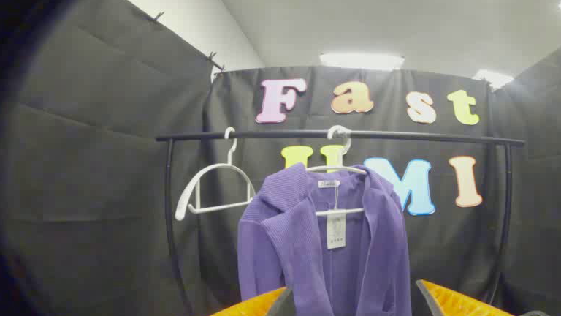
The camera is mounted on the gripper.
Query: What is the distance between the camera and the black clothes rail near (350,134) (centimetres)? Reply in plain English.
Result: The black clothes rail near (350,134) sits 49.3 cm from the camera.
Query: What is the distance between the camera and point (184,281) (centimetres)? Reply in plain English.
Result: Point (184,281) sits 103.0 cm from the camera.
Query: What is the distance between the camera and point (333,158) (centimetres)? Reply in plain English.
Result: Point (333,158) sits 119.8 cm from the camera.
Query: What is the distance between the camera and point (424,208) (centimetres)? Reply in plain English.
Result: Point (424,208) sits 95.6 cm from the camera.
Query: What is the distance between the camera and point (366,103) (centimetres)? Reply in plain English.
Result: Point (366,103) sits 125.7 cm from the camera.
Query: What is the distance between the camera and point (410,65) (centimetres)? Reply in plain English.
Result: Point (410,65) sits 261.8 cm from the camera.
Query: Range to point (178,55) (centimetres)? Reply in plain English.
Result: Point (178,55) lies at roughly 122.7 cm from the camera.
